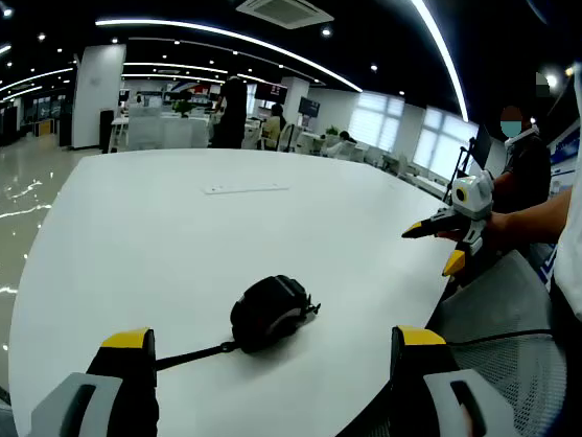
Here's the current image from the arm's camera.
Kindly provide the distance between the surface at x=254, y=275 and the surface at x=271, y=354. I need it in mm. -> 138
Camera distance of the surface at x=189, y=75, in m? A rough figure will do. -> 5.09
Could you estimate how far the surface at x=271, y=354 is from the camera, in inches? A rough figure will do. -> 9
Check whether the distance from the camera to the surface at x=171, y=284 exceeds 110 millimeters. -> yes
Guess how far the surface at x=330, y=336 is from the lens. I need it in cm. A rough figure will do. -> 26
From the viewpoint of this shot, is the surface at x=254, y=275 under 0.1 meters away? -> no
